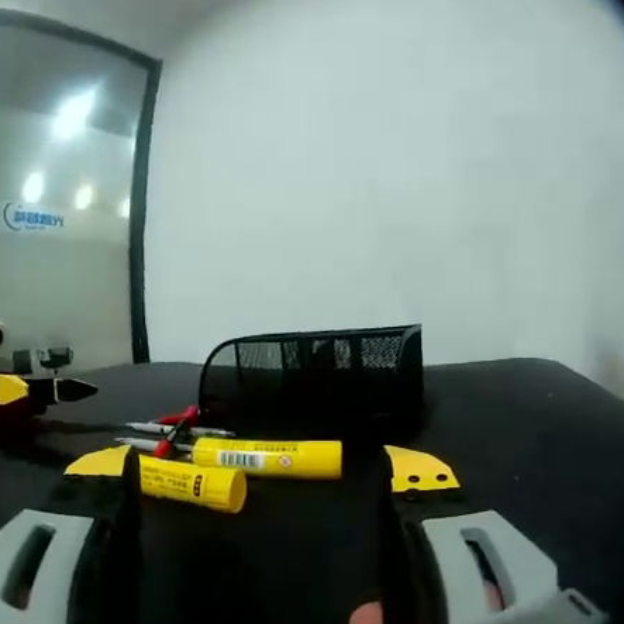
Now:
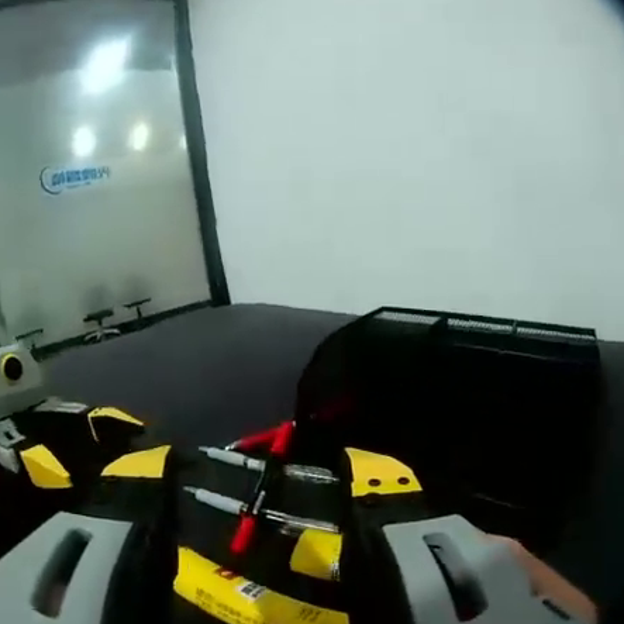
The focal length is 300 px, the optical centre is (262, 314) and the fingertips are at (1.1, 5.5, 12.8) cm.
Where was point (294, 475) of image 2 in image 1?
[197, 431]
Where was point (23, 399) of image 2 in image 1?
out of view
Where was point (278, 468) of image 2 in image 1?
[186, 429]
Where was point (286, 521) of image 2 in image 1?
[192, 448]
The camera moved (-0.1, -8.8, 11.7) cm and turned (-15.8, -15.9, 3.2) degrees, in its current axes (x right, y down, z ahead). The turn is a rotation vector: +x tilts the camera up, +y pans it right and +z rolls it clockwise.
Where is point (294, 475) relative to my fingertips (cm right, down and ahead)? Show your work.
In image 1: (197, 431)
Lens distortion: large, but it mostly cancels out here
With the camera's turn undone = (197, 431) rotated by (15.8, 15.9, -3.2) degrees = (287, 342)
Disparity in y = 342 - 475 = -133 px
Pixels from centre = 342 - 314 = 28 px
Depth = (focal length * move down - pixels from centre * move ahead) / disparity = (300 * (-8.8) - 28 * 11.7) / (-133) = (-2640 - 327.6) / (-133) = -2967.6 / (-133) = 22.3 cm
Right of the camera ≈ 2.7 cm
Down from the camera ≈ 13.5 cm
From the fingertips = (right, down, depth) - fingertips = (2.7, 13.5, 22.3) - (1.1, 5.5, 12.8) = (1.6, 8.0, 9.5) cm
Between the fingers? no
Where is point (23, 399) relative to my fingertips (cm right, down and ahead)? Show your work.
In image 1: out of view, so can't triangulate
Depth by eye ≈ 21.0 cm
Right of the camera ≈ -22.9 cm
Down from the camera ≈ 8.2 cm
From the fingertips = (right, down, depth) - fingertips = (-22.9, 8.2, 21.0) - (1.1, 5.5, 12.8) = (-24.0, 2.7, 8.2) cm
Between the fingers? no
